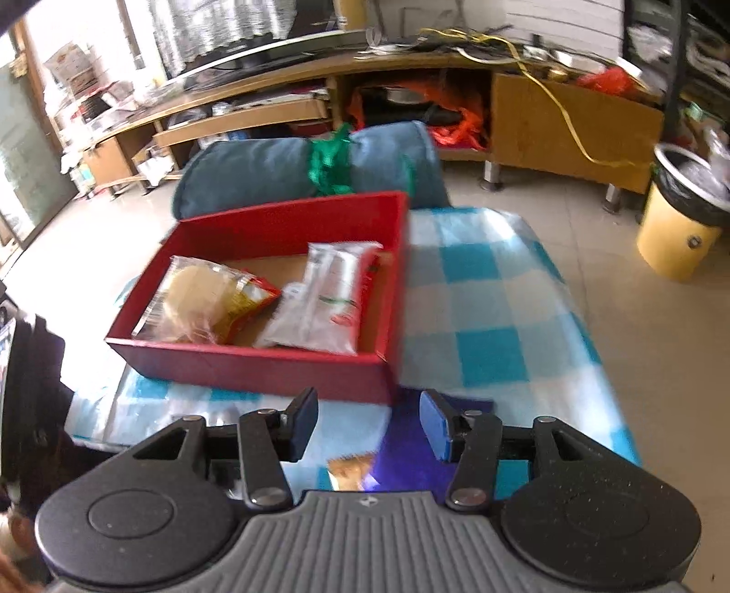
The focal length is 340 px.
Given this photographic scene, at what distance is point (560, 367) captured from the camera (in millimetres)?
243

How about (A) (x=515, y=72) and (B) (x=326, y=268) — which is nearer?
(B) (x=326, y=268)

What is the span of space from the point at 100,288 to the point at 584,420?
1.34 metres

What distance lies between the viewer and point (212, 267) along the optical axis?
0.28 m

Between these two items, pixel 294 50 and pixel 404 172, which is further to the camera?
pixel 294 50

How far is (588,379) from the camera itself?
0.741ft

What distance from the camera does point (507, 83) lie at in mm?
567

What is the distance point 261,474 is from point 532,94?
81.6 cm

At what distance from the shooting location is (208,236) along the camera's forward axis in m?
0.38

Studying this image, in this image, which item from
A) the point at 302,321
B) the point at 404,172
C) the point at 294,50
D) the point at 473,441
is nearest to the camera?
the point at 473,441

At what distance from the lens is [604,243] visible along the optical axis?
0.71m

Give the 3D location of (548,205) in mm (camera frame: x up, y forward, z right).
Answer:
(314, 818, 504)

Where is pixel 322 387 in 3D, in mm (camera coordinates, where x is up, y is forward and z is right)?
(-51, 245, -33)

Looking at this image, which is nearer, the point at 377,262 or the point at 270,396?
the point at 270,396

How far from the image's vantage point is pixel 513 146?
0.68m

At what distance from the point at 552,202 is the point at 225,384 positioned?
3.056ft

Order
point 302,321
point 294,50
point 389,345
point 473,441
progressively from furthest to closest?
point 294,50 → point 302,321 → point 389,345 → point 473,441

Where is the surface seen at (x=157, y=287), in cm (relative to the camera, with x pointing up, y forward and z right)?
(3.5, 33.2, -23.9)

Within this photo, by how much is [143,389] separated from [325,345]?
22.4 centimetres

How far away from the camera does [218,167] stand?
389 mm

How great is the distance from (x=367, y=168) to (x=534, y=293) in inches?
9.95

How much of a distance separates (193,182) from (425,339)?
0.35 metres

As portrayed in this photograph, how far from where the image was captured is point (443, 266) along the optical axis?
33.4 centimetres
